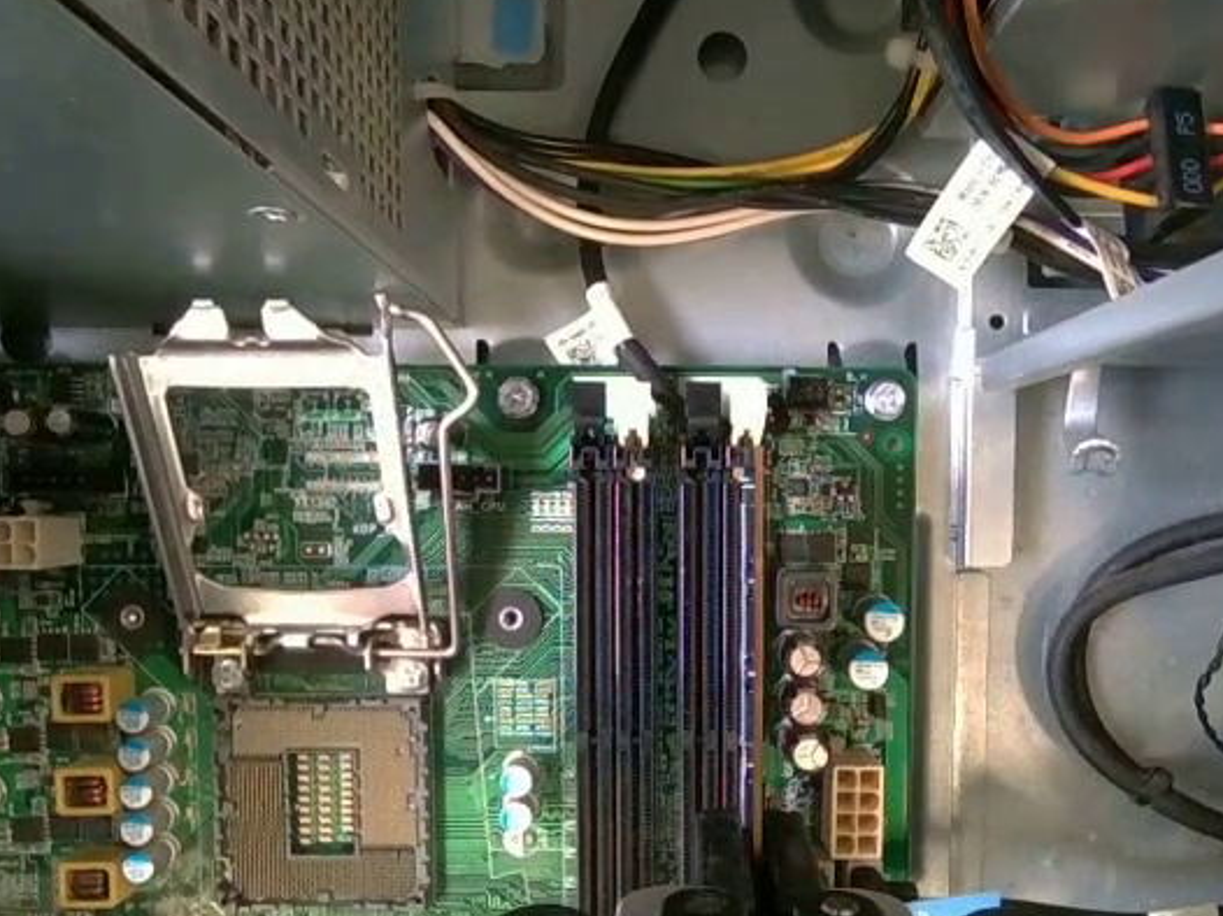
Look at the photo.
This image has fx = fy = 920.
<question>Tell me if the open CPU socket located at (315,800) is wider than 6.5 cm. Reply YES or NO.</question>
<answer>NO</answer>
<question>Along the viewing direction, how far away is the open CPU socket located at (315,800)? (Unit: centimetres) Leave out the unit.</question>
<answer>18.2</answer>
